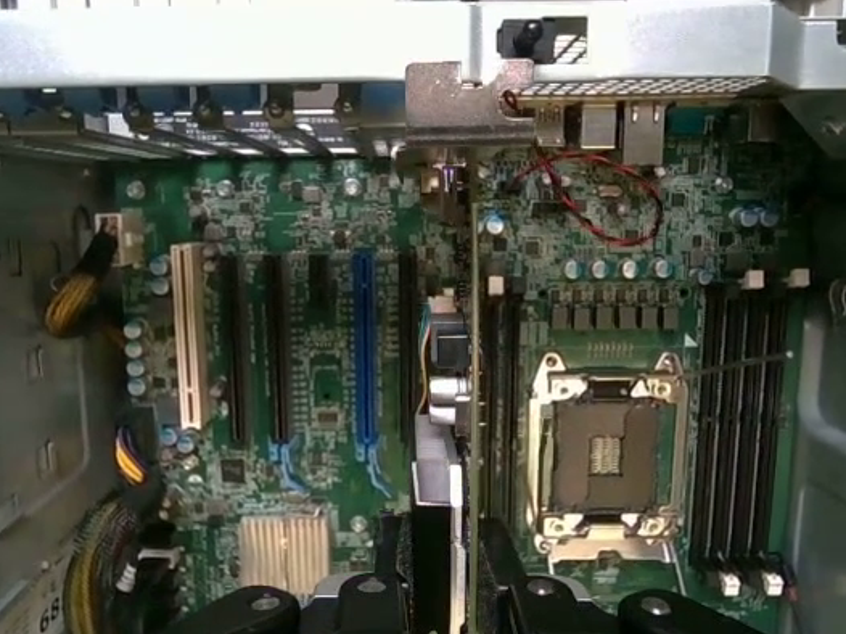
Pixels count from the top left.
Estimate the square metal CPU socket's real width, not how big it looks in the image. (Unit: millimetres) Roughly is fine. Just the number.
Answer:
77
